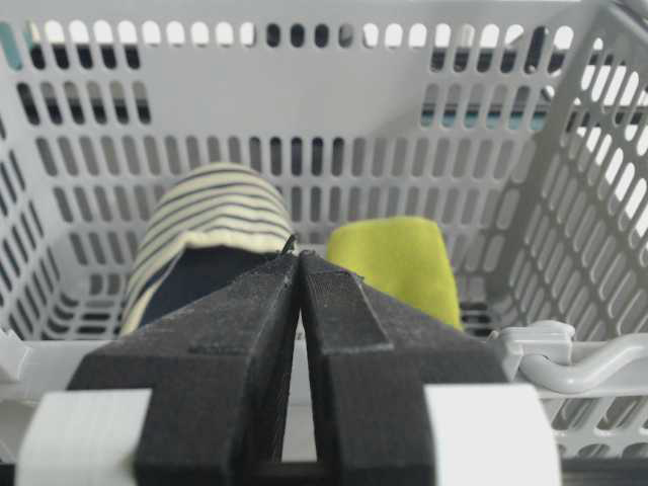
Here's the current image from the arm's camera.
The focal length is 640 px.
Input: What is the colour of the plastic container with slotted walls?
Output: The plastic container is grey.
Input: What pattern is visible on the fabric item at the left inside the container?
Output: The fabric item has dark stripes on a cream background.
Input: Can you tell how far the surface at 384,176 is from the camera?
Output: Roughly 51.7 cm.
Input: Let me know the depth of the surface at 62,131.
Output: Approximately 48.4 cm.
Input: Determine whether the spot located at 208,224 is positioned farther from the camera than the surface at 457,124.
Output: no
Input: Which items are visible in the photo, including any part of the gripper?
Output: A basket, a cream and dark fabric item, a yellow-green item and dark gripper fingers.
